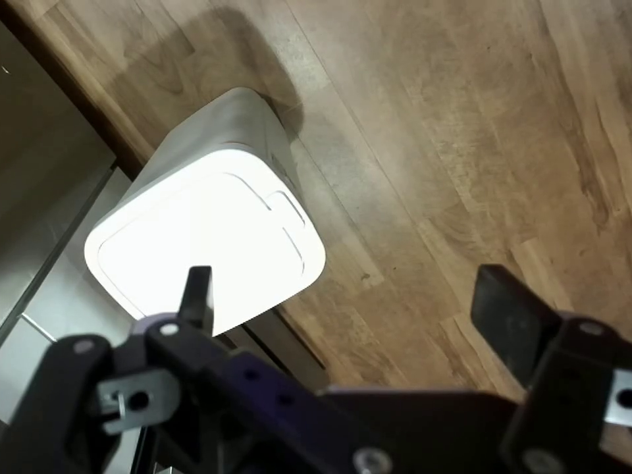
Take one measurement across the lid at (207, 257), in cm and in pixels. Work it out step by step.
Actual span ≈ 30.6 cm
Opposite edges: (159, 180), (247, 320)
Apparent span = √((247 − 159)² + (320 − 180)²) = 165 px
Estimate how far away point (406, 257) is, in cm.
152.7
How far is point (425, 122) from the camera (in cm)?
130.8
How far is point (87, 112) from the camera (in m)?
1.30
